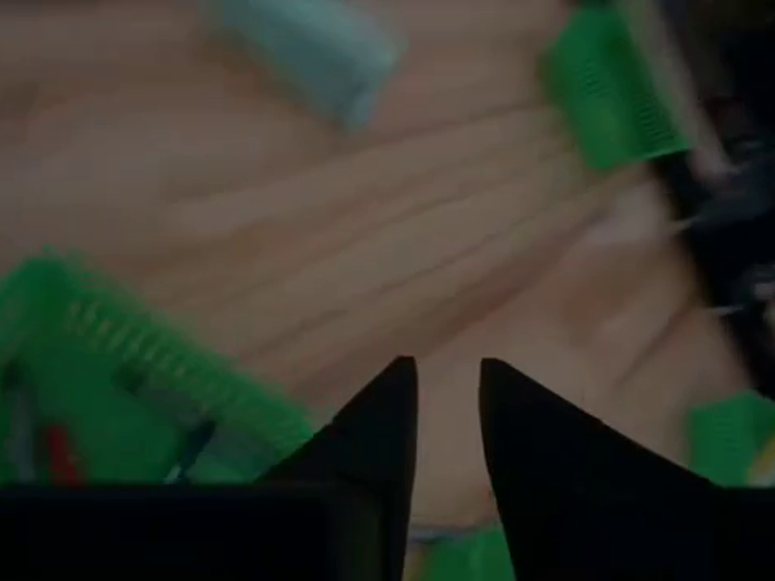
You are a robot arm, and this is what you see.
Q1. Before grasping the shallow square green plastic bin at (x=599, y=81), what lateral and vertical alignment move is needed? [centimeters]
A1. Shift 16 cm to the right and 8 cm up.

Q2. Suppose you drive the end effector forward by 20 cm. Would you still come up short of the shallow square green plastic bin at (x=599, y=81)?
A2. yes

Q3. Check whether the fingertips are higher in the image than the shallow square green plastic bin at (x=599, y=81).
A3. No.

